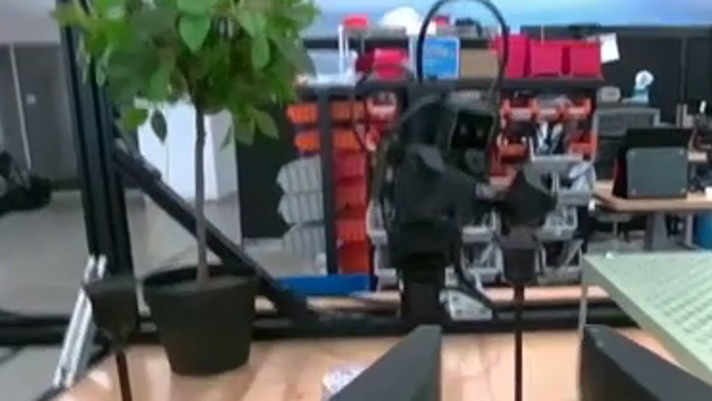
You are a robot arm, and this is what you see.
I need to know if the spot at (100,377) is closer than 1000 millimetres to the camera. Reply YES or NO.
YES
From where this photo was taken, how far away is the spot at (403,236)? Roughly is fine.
713 millimetres.
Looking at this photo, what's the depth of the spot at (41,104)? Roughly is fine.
I'd estimate 4858 millimetres.
